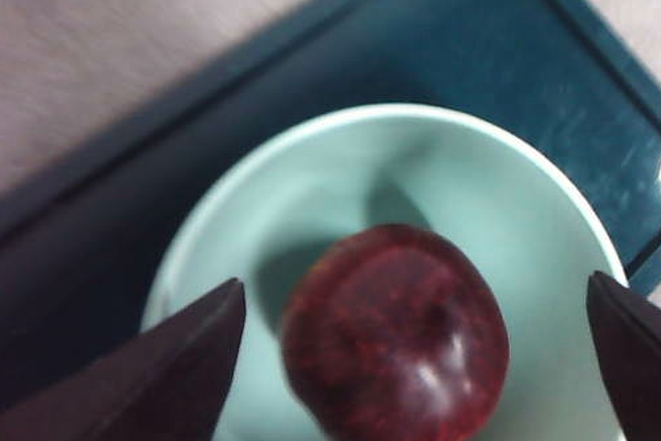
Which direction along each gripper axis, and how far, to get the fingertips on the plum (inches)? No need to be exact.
0 in left, 1 in down and 1 in forward.
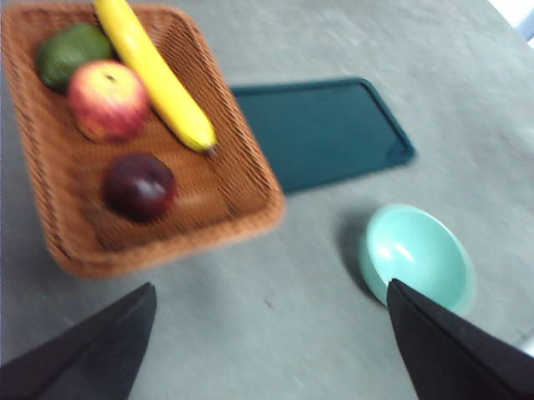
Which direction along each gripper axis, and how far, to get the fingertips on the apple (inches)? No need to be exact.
6 in left, 1 in up and 9 in forward.
